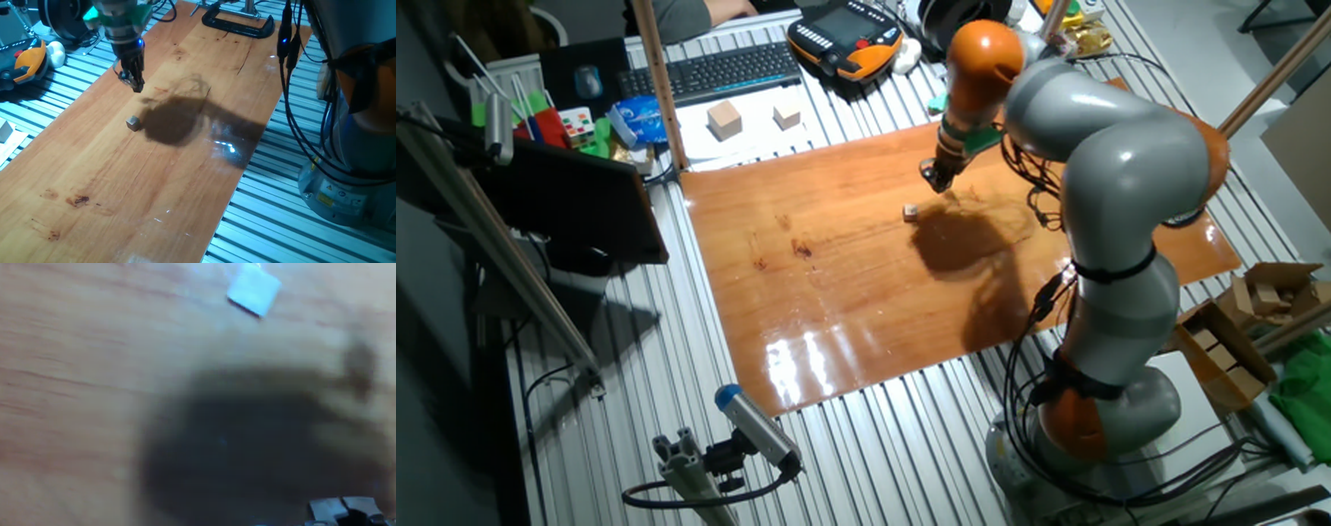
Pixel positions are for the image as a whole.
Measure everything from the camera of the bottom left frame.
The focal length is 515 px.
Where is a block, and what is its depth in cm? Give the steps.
Position in the image: (253, 289)
Opposite edges: (234, 279), (273, 300)
Size in the image = sqrt((273 - 234)**2 + (300 - 279)**2) = 44 px
Actual size ~ 3.4 cm
Depth = focal length * actual size / size in the image = 515 * 3.4 / 44 = 39.8 cm
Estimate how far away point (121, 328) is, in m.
0.40
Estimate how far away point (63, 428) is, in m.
0.42
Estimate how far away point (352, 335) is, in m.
0.41
